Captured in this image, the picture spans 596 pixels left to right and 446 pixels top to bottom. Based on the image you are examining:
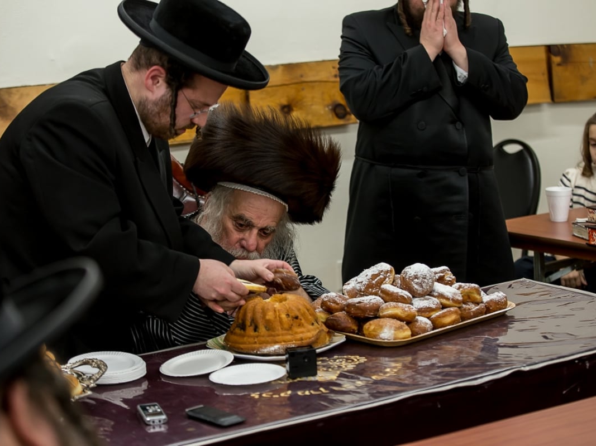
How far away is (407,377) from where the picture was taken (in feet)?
6.30

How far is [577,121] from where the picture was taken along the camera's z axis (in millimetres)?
6098

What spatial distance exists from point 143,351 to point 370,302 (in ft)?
2.58

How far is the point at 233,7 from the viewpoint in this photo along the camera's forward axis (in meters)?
4.58

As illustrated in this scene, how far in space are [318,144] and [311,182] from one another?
0.15 metres

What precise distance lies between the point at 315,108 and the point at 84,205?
2.88 metres

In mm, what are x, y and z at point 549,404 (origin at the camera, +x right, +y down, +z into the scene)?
(633, 458, 2014)

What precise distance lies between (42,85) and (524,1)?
3.48 meters

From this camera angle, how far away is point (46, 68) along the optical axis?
4.15 m

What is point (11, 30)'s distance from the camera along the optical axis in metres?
4.03

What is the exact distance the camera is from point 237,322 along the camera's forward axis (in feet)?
7.29

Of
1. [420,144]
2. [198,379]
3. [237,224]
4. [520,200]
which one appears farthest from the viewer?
[520,200]

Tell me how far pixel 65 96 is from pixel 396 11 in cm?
196

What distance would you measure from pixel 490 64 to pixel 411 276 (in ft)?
4.85

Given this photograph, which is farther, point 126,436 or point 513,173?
point 513,173

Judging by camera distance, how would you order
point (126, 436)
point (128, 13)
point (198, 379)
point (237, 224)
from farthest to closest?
point (237, 224)
point (128, 13)
point (198, 379)
point (126, 436)

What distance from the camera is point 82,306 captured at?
0.57 m

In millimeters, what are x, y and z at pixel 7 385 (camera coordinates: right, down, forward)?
(-195, 109, 535)

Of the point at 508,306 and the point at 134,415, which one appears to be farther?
the point at 508,306

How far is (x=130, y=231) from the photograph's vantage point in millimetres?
2176

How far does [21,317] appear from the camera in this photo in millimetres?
554

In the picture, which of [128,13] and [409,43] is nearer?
[128,13]

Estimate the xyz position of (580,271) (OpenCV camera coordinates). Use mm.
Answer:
(1542, 267, 4363)
